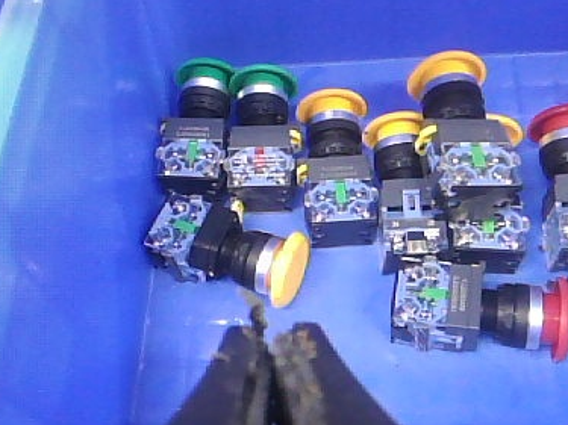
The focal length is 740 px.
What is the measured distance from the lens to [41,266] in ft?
0.85

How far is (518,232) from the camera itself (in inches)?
13.92

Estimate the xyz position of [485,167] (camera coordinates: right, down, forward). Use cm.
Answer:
(9.0, -2.0, 33.4)

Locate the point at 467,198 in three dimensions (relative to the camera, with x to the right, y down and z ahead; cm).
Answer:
(8.3, -0.6, 34.0)

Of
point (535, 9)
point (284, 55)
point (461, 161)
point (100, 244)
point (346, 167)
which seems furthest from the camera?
point (284, 55)

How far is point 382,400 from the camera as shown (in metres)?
0.34

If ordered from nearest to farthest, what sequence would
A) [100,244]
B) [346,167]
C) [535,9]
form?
[100,244], [346,167], [535,9]

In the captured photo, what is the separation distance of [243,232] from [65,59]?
0.425ft

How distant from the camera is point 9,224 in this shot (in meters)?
0.24

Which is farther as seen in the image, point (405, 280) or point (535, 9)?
point (535, 9)

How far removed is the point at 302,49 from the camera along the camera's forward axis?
43.4 centimetres

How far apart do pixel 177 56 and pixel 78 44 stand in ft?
0.42

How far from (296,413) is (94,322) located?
0.23m

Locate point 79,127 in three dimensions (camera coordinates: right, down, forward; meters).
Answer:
(-0.082, -0.034, 0.296)

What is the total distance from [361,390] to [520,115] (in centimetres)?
35.0

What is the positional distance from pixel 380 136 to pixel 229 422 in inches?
12.14

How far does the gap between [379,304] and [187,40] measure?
184 mm

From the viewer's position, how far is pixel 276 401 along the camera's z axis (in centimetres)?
10.7

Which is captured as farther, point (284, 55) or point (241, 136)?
point (284, 55)

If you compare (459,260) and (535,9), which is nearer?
(459,260)

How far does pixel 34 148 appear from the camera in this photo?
25.7 centimetres

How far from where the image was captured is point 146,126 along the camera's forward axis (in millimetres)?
382

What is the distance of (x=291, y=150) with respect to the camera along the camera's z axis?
0.38 m
